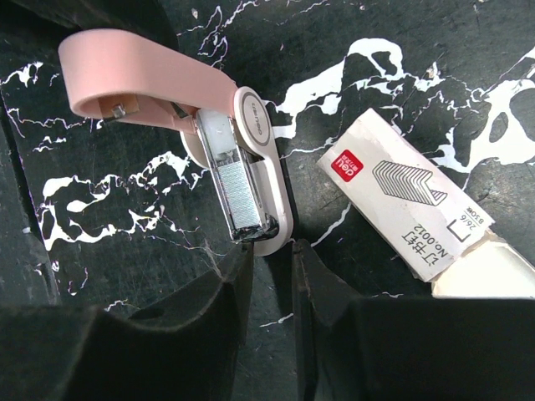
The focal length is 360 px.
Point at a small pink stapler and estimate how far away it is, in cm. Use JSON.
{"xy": [135, 83], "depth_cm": 8.9}
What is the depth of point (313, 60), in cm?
14.1
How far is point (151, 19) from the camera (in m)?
0.101
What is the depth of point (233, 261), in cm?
11.7
